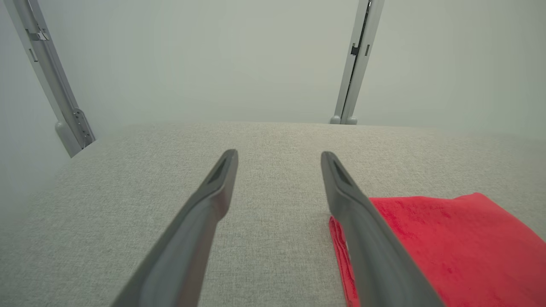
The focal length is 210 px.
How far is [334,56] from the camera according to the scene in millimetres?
706

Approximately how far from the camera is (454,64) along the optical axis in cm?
71.5

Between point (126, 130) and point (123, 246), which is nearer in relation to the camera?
point (123, 246)

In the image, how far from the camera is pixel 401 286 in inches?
2.08

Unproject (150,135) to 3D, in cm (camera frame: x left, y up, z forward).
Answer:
(22.6, 1.7, 38.1)

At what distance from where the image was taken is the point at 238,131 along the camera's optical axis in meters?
0.401

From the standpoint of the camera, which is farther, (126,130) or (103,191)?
(126,130)

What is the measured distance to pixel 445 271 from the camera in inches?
7.11

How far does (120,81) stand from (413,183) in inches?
35.48

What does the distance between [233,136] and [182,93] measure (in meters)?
0.486

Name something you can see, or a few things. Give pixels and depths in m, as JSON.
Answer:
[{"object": "wall", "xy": [213, 64], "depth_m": 0.706}, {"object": "side post", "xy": [47, 77], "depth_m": 0.650}]

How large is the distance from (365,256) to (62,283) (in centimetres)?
25.1

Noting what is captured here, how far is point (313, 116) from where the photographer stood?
0.822 m

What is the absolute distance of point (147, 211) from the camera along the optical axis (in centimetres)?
23.2

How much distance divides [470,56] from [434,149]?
0.602 metres

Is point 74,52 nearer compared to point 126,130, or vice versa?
point 126,130

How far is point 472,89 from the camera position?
0.763 m

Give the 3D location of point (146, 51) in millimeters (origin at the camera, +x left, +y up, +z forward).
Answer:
(417, 307, 676)
